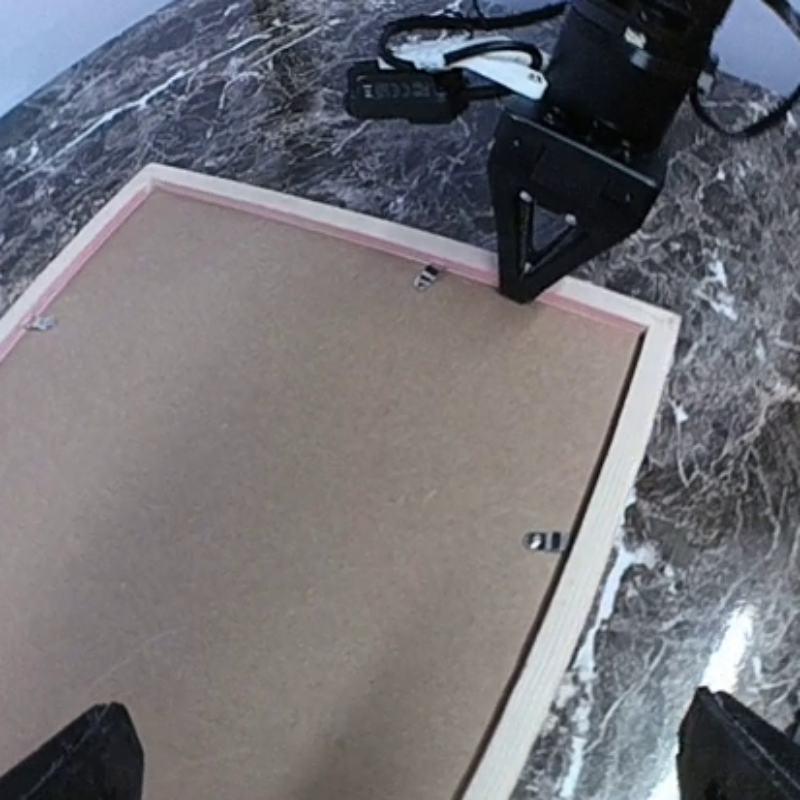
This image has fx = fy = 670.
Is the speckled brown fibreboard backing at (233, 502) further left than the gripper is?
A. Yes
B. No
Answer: A
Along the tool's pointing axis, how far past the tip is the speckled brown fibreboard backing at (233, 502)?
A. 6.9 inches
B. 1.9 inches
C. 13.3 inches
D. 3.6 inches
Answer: A
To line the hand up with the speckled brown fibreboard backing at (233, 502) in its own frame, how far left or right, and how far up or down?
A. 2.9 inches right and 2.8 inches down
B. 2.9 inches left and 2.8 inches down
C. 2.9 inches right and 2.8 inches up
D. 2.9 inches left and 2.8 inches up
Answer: B
